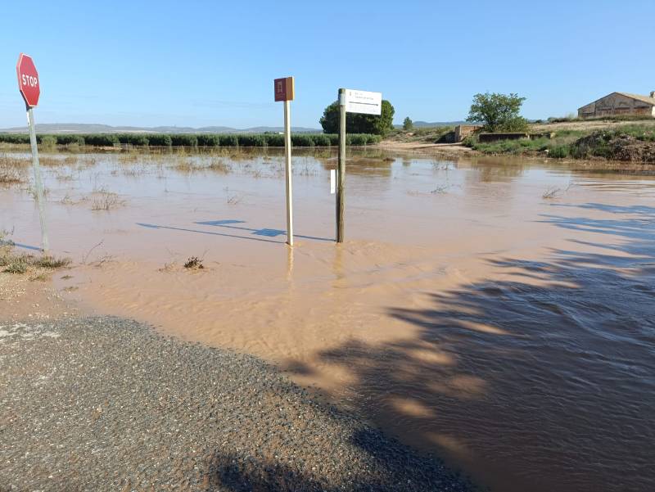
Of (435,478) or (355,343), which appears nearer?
(435,478)

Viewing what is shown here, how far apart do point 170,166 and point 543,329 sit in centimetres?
2386

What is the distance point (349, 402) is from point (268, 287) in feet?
9.44

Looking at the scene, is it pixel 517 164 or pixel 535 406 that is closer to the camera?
pixel 535 406

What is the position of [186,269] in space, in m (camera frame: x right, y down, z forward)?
(-2.05, 0.34, 6.86)

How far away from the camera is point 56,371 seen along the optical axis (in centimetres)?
380

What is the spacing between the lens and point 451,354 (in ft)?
14.5

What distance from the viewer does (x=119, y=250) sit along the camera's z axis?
26.4 ft

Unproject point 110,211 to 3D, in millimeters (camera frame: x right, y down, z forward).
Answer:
(-5452, -866, 11883)

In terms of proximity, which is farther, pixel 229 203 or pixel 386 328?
pixel 229 203

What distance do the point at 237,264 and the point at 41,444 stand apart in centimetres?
454

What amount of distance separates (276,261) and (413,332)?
3154 mm

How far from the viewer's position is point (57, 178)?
19.5 metres

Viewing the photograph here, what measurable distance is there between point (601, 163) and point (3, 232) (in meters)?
33.4

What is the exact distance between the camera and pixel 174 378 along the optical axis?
3.76 meters

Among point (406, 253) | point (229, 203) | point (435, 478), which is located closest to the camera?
point (435, 478)

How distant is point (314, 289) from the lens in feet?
20.5

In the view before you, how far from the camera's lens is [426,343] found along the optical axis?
15.3 feet

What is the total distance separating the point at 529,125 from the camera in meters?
57.4

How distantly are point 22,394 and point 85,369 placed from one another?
48 cm

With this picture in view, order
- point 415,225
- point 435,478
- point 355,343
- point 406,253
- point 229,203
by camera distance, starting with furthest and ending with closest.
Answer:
point 229,203
point 415,225
point 406,253
point 355,343
point 435,478

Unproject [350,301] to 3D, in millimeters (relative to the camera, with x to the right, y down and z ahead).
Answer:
(287, 684, 5797)

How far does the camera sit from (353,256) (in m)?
7.88
